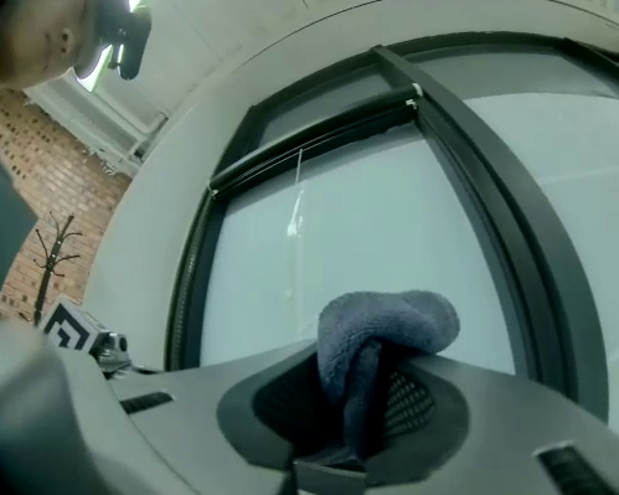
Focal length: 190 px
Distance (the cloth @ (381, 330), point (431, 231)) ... 321 millimeters
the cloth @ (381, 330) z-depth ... 75 millimeters
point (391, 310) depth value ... 76 millimeters
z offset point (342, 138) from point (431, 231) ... 216 millimeters
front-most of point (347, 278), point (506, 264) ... Point (506, 264)
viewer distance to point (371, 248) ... 374 millimeters
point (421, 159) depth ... 385 millimeters
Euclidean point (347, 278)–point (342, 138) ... 434 millimeters
